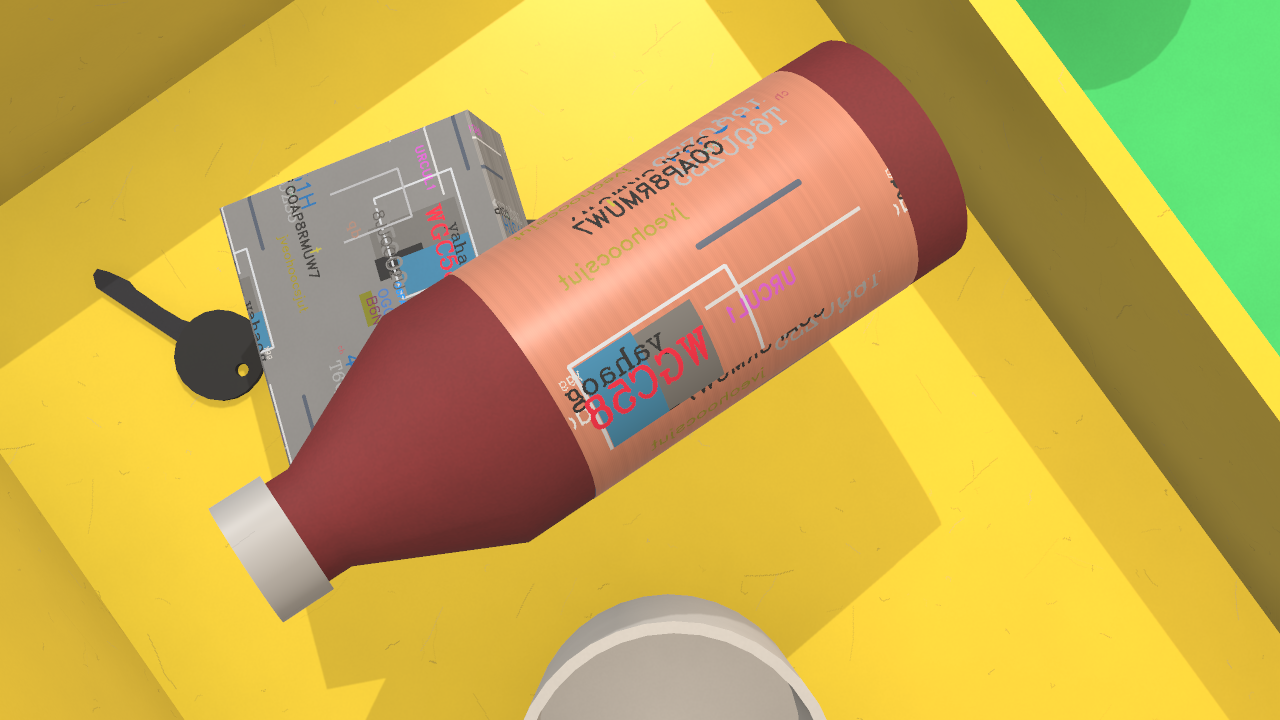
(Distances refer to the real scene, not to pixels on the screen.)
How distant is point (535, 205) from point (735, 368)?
15.3 cm

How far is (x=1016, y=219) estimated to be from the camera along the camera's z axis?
46.8 cm

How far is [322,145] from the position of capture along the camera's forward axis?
0.506 m

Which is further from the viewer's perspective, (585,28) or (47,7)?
(585,28)

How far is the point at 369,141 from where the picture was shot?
0.506m

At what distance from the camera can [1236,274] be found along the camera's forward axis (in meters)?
0.507

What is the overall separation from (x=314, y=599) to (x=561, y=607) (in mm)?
145

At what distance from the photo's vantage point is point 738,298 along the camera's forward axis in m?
0.364

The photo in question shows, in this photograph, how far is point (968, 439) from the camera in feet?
1.643

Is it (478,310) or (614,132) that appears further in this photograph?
(614,132)

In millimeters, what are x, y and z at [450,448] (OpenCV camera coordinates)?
(-40, 19, 349)

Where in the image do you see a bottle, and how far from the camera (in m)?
(612,327), 0.356 m

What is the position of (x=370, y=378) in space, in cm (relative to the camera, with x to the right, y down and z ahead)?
(-5.8, 0.4, 35.8)

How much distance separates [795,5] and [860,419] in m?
0.129

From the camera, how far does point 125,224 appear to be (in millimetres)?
505

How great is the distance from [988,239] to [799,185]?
15.4 centimetres

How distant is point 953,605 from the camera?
49.8 centimetres

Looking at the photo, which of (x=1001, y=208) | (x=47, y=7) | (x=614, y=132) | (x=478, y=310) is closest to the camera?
(x=478, y=310)
